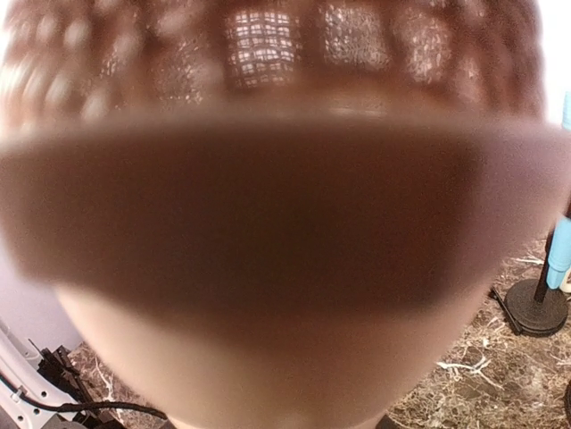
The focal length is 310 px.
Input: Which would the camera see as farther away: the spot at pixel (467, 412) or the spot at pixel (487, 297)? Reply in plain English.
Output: The spot at pixel (487, 297) is the more distant one.
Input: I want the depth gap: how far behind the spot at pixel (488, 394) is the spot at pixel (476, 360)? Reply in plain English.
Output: Something like 5 centimeters.
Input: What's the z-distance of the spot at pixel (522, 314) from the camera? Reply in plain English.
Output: Roughly 32 centimeters.
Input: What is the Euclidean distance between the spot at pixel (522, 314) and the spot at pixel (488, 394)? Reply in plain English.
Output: ~13 centimeters
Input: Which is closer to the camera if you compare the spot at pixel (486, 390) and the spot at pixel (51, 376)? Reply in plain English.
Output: Going with the spot at pixel (486, 390).
